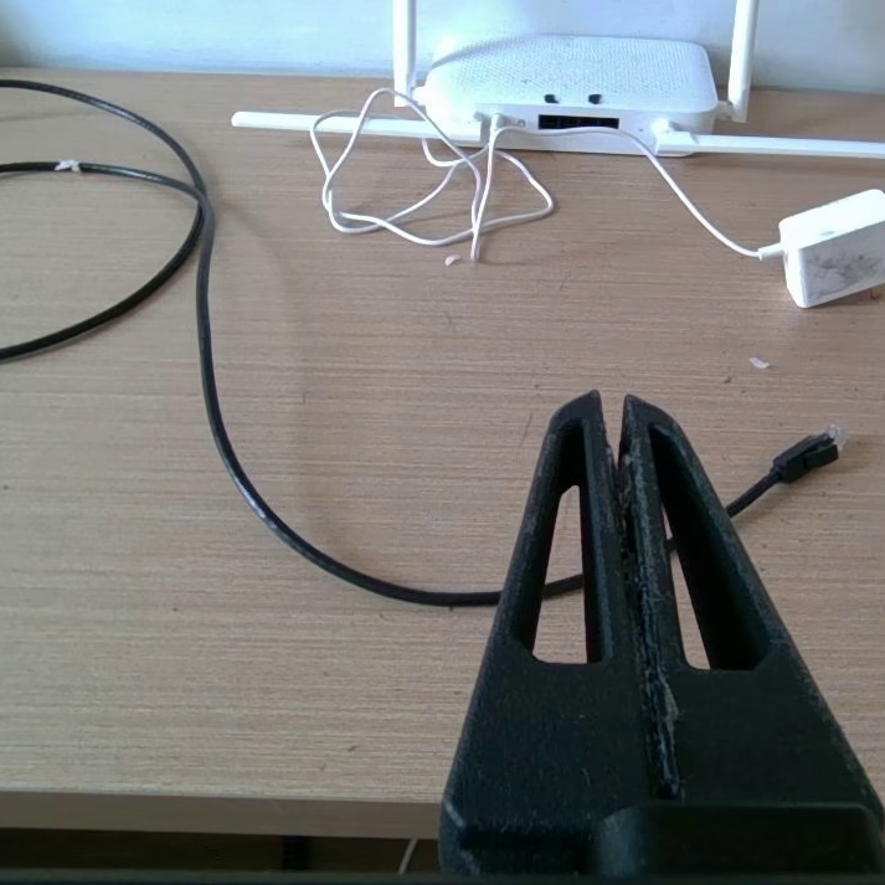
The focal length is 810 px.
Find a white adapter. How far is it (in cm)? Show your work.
Pixel: (838, 246)
Opposite edges: (828, 204), (855, 293)
Size in the image = sqrt((855 - 828)^2 + (293 - 204)^2) = 93 px
Physical size: about 5.2 cm
Depth = focal length * physical size / size in the image = 810 * 5.2 / 93 = 45.3 cm
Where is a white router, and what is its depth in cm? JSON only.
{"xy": [570, 89], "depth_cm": 57.1}
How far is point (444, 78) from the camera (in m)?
0.579
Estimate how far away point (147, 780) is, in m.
0.276
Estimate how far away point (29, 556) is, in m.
0.331
